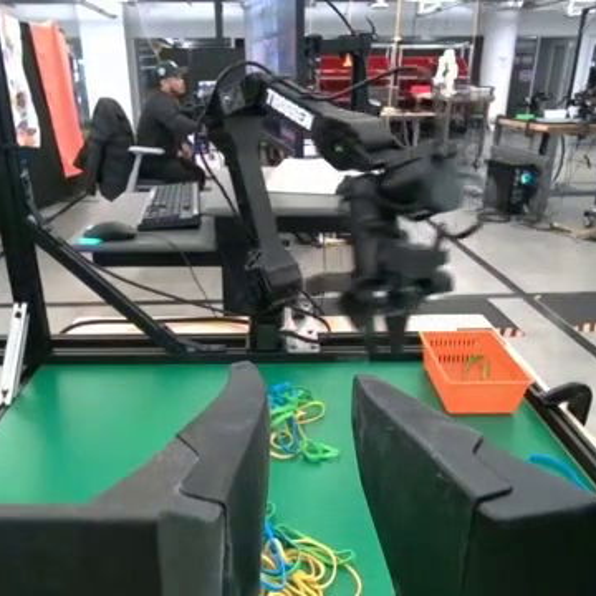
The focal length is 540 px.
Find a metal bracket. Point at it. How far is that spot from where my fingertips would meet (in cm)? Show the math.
Where the fingertips would meet: pixel (316, 392), depth: about 10.9 cm
Metal bracket: pixel (20, 317), depth: about 78.4 cm
Forward = object depth - fingertip depth = 78.4 - 10.9 = 67.5 cm
Right of the fingertips: about -36.5 cm
Down from the fingertips: about 0.5 cm
Total distance = sqrt(forward^2 + right^2 + down^2) = sqrt(67.5^2 + (-36.5)^2 + 0.5^2) = 76.7 cm
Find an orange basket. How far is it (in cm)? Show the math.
Pixel: (477, 394)
Opposite edges: (427, 371), (523, 371)
Apparent size = 523 - 427 = 96 px
True size: about 12.7 cm
Depth = focal length * true size / apparent size = 540 * 12.7 / 96 = 71.4 cm
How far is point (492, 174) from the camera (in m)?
4.72
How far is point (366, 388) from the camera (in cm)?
9.9
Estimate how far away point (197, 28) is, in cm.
438.8
